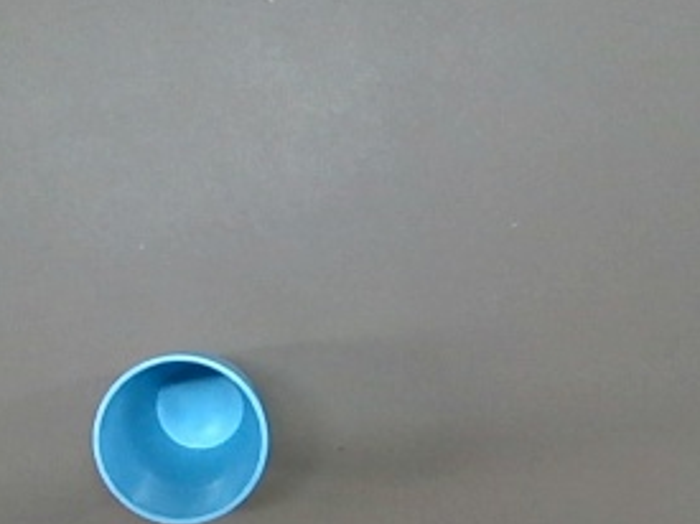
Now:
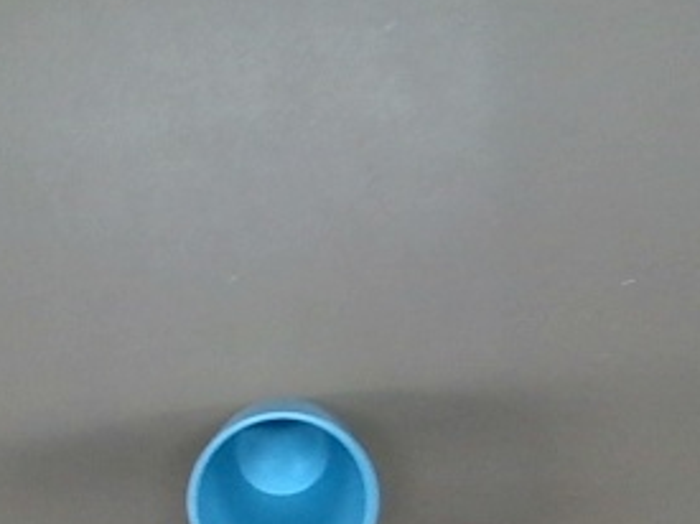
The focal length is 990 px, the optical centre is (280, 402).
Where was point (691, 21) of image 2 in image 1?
out of view
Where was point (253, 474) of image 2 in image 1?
[172, 428]
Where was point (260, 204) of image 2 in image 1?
[162, 174]
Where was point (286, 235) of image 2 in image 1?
[188, 201]
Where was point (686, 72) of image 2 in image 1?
[550, 24]
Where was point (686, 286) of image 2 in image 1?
[568, 225]
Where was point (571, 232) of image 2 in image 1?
[455, 181]
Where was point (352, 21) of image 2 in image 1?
out of view
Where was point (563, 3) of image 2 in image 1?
out of view
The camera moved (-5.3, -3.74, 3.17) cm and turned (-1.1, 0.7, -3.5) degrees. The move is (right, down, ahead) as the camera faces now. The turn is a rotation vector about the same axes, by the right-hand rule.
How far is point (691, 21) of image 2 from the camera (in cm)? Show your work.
In image 1: out of view, so can't triangulate
Estimated depth ≈ 48.5 cm
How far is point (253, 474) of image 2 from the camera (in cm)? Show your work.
In image 1: (172, 428)
Lens distortion: small
Without the rotation = (172, 428) rotated by (1.1, -0.7, 3.5) degrees = (159, 402)
Parallax in x = 159 − 253 = -94 px
Pixels from centre = 159 − 280 = -121 px
Depth = (focal length × move right − pixels from centre × move ahead) ÷ parallax = (990 × (-5.3) − (-121) × 3.17) ÷ (-94) = (-5247 − (-383.57)) ÷ (-94) = -4863.43 ÷ (-94) = 51.7 cm
